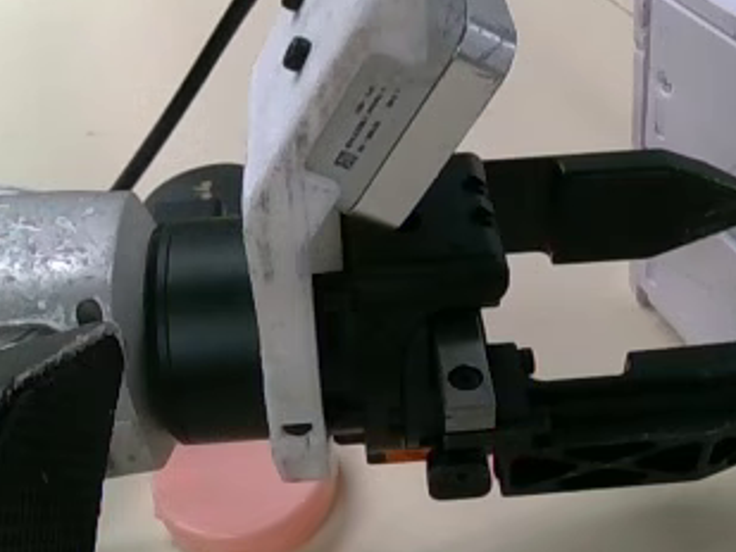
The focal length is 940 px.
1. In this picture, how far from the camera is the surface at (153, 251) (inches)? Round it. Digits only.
7
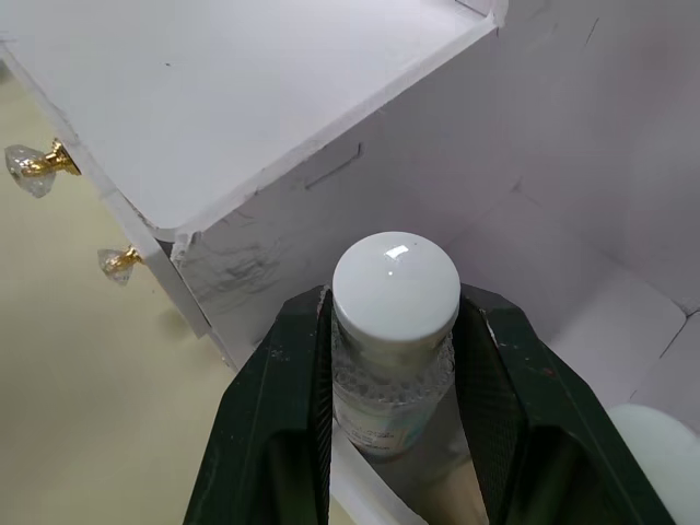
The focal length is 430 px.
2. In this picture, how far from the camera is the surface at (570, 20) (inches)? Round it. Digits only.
5
